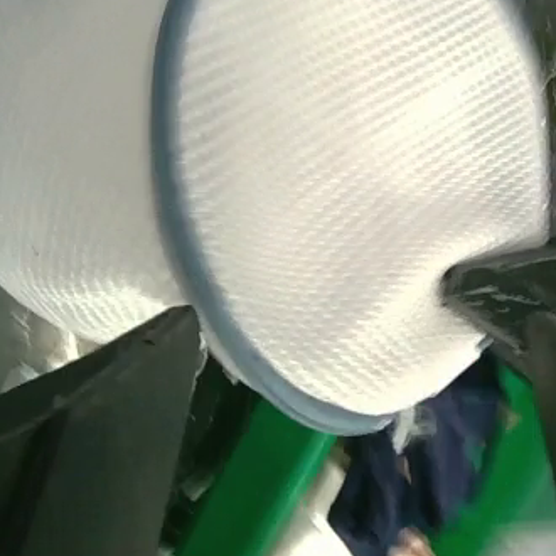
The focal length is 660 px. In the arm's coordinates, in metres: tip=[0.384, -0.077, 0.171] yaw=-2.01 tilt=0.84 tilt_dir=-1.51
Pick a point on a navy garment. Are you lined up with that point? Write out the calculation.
Navy garment: pixel (379, 504)
Spot straight below the gripper: (263, 258)
Offset right in the image ≈ 0.088 m
Offset up in the image ≈ -0.204 m
Image right, in the arm's axes = (cos(yaw), sin(yaw)) = (cos(-2.01), sin(-2.01)) = (-0.425, -0.905)
Image up, in the arm's axes = (-sin(yaw), cos(yaw)) = (0.905, -0.425)
Move = offset right × image right + offset up × image up = 0.088 × (-0.425, -0.905) + (-0.204) × (0.905, -0.425) = (-0.222, 0.007) m
Goal = tip + move = (0.384, -0.077) + (-0.222, 0.007) = (0.162, -0.070) m
Length of the move = √((-0.222)² + 0.007²) = 0.222 m
Lined up (within 0.02 m)? 0.222 ≥ 0.02, so no
